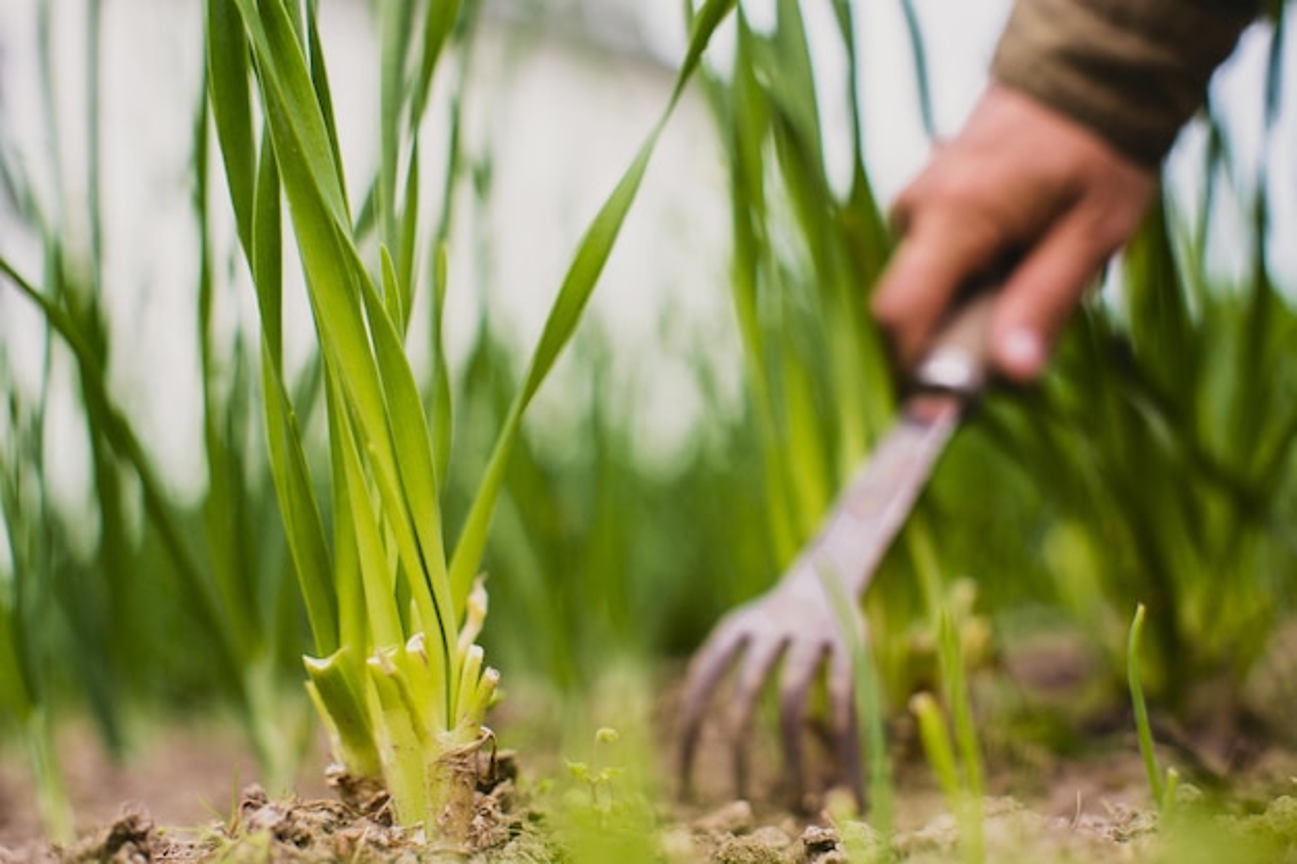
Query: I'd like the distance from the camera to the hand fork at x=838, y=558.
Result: 71.1cm.
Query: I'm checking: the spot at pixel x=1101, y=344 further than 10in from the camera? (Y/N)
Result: Y.
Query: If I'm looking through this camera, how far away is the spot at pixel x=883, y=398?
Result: 77.7cm.
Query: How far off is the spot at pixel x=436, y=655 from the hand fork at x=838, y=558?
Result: 23.7cm.
